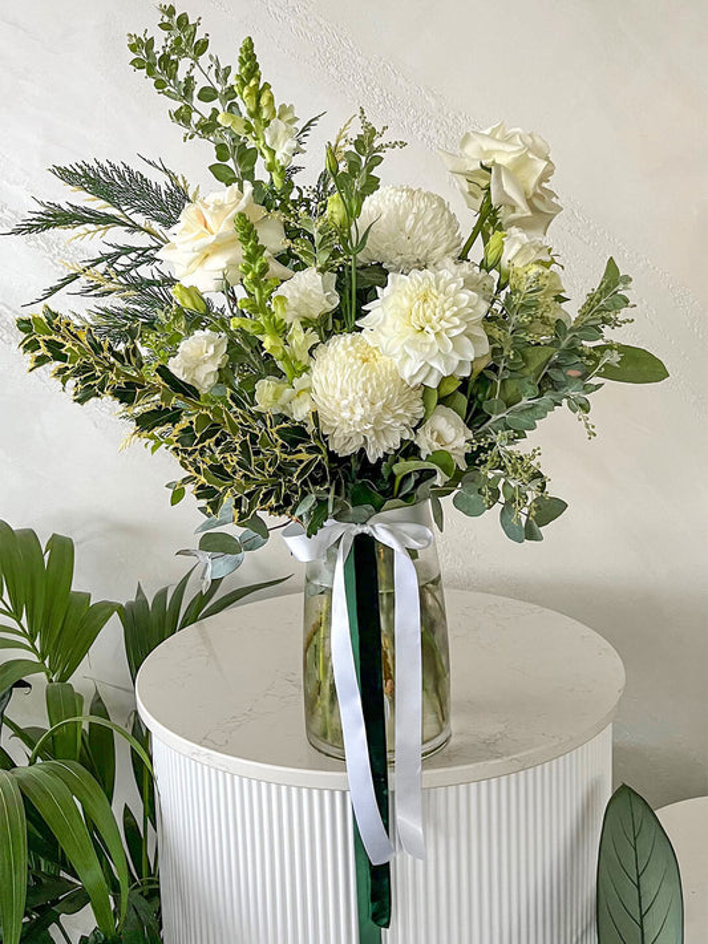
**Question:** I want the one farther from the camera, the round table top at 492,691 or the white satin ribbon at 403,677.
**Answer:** Probably the round table top.

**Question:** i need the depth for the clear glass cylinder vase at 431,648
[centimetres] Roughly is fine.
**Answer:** Approximately 130 centimetres.

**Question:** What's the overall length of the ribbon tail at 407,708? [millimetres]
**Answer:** Roughly 242 millimetres.

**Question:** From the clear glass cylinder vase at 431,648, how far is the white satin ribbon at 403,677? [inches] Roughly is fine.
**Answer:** Looks like 3 inches.

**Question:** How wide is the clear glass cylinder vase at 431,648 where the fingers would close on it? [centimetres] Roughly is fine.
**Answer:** Roughly 12 centimetres.

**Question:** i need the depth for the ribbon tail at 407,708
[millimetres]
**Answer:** The ribbon tail at 407,708 sits about 1244 millimetres away.

